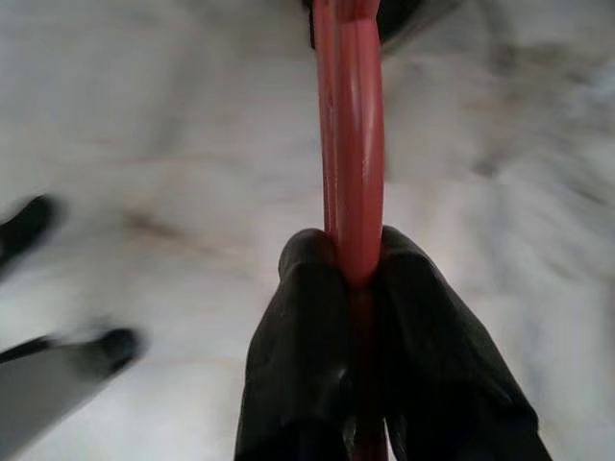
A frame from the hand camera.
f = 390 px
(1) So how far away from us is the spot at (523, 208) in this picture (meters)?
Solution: 0.937 meters
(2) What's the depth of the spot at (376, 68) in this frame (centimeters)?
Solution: 7.9 centimeters
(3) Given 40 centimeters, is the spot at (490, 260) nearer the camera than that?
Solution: no
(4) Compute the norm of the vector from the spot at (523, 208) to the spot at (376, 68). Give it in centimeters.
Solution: 99.8 centimeters
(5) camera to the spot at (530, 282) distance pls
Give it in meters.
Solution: 0.903 meters
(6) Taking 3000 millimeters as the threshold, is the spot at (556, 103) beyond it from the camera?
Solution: no
